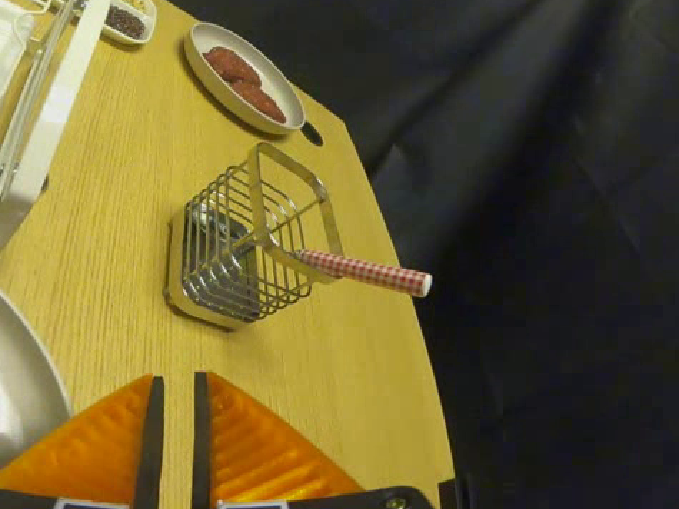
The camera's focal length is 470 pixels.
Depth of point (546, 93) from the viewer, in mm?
Roughly 991 millimetres from the viewpoint.
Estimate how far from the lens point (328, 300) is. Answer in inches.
It's 17.9 inches away.
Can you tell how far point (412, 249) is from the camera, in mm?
Roughly 1162 millimetres from the viewpoint.
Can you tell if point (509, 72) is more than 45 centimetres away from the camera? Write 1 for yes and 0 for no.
1
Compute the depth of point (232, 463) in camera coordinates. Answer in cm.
I'd estimate 9.7 centimetres.
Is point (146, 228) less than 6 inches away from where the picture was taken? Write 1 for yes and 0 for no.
0
